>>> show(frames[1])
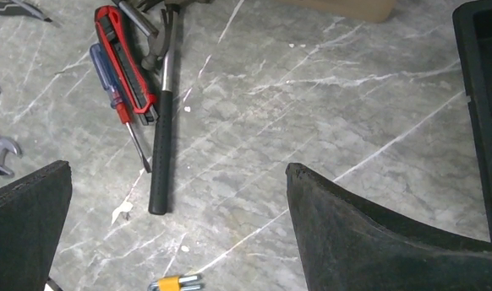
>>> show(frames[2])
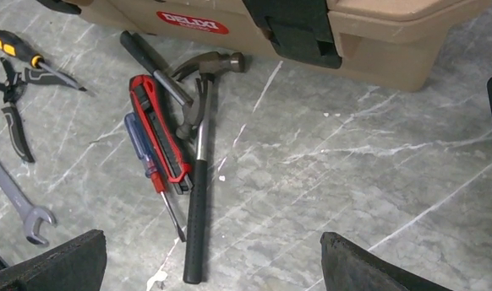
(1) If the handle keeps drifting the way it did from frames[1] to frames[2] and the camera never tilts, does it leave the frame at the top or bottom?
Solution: bottom
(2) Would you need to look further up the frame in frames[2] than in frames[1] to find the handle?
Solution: no
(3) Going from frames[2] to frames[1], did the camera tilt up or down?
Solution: down
